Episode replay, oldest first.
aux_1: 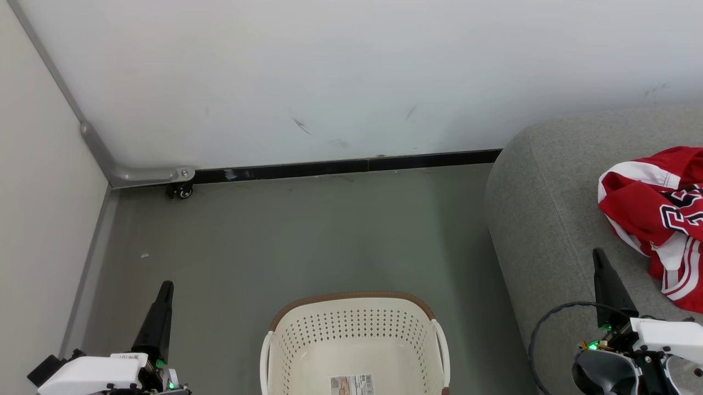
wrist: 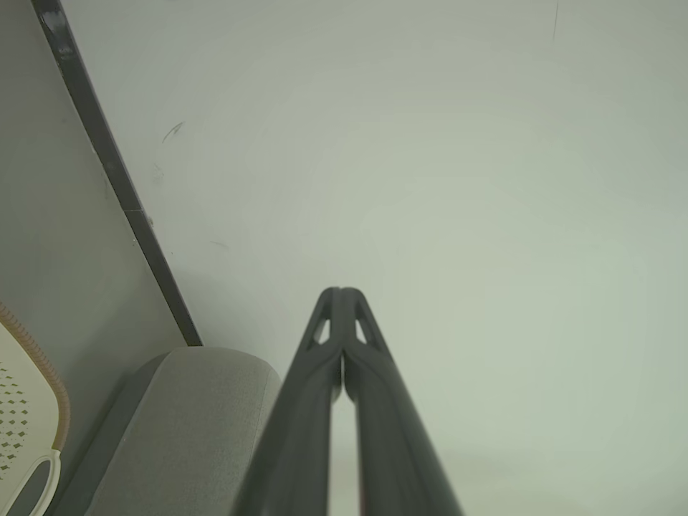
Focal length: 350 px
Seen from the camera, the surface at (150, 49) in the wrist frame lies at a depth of 0.672 m.
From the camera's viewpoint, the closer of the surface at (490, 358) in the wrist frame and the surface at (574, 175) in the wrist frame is the surface at (574, 175) in the wrist frame.
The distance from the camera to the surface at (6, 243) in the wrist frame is 0.549 m.
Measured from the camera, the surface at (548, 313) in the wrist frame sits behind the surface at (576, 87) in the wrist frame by 0.270 m.
